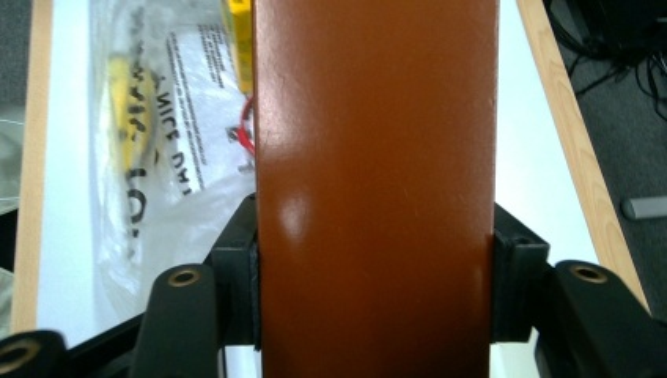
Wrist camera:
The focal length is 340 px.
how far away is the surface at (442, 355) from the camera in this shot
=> That's 7.2 centimetres.
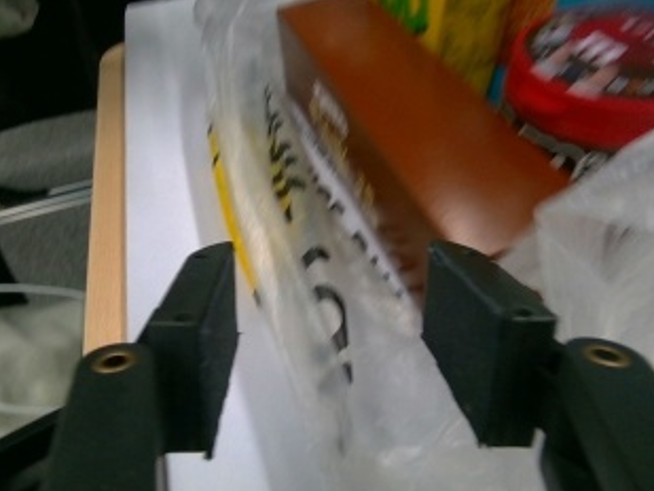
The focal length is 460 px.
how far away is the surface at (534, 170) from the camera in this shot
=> That's 15.2 centimetres.
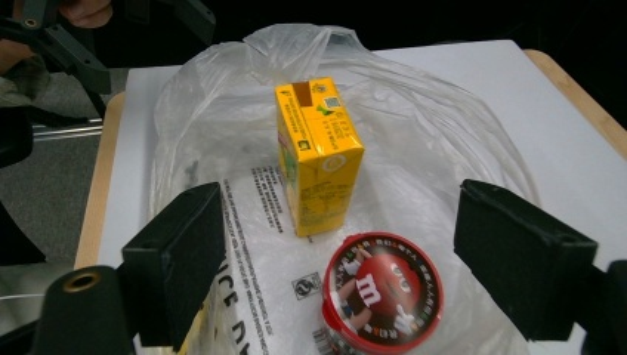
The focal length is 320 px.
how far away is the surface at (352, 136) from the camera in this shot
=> That's 18.8 centimetres.
